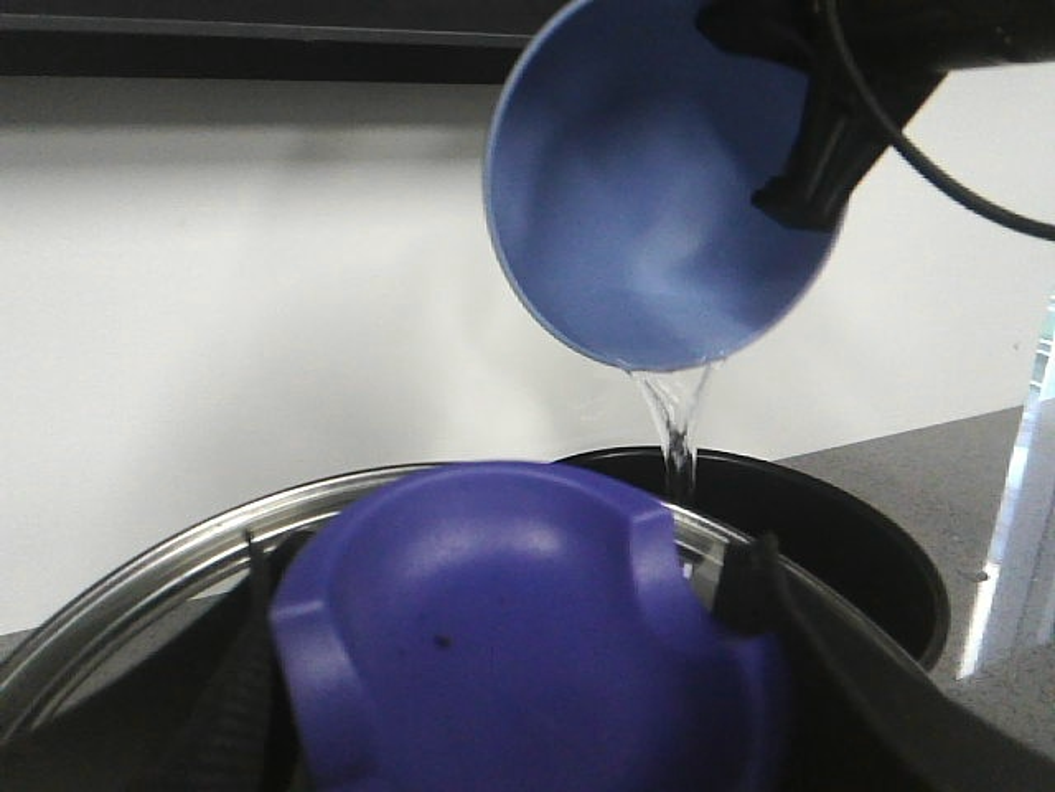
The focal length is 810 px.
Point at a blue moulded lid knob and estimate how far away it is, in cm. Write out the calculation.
Position in the image: (492, 627)
Edges: (272, 626), (719, 626)
Apparent size = 719 - 272 = 447 px
Actual size ≈ 4.9 cm
Distance = focal length · actual size / apparent size = 810 · 4.9 / 447 = 8.9 cm
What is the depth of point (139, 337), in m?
0.447
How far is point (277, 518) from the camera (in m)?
0.194
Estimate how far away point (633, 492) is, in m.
0.106
